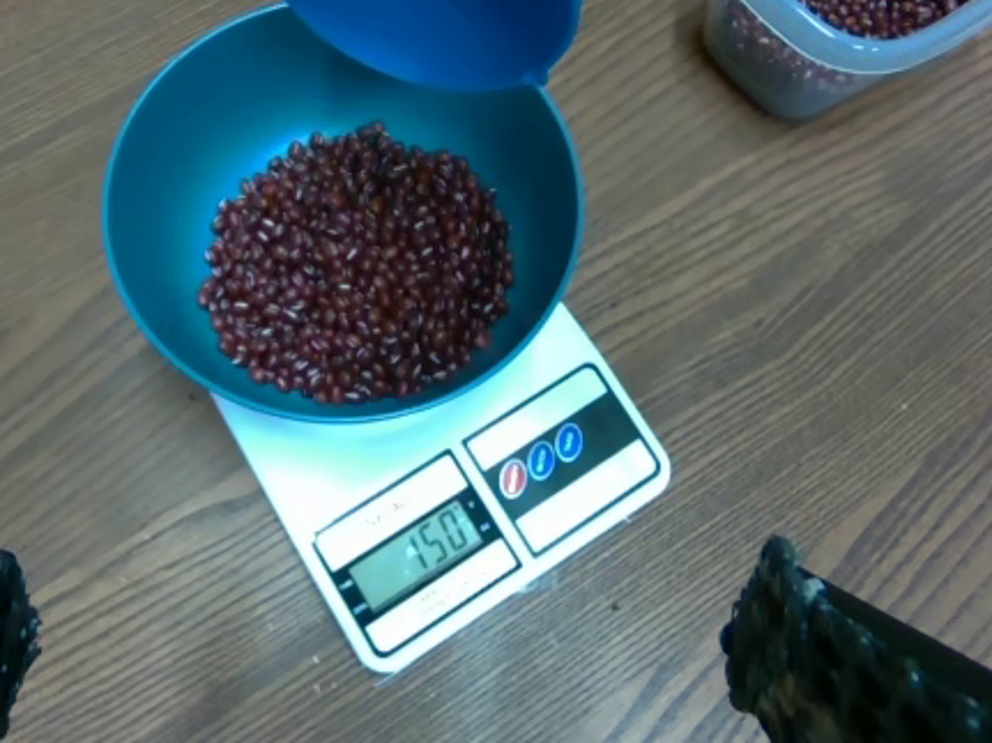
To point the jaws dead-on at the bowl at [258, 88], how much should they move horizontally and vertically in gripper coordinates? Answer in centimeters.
It's 5.7 centimeters left and 2.6 centimeters up in the gripper's frame.
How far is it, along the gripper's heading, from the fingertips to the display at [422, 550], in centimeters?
16.3 centimeters or so.
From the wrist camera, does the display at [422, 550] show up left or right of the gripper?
Going by the photo, right.
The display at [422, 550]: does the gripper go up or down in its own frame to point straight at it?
Go down.
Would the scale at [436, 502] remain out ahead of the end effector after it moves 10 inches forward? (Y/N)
N
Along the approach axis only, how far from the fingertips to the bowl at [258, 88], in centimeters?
I'd say 25.4 centimeters.
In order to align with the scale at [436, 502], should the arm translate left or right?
For the scale at [436, 502], it's right.
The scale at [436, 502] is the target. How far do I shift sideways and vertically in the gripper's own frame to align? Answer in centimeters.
It's 1.7 centimeters right and 12.8 centimeters down.
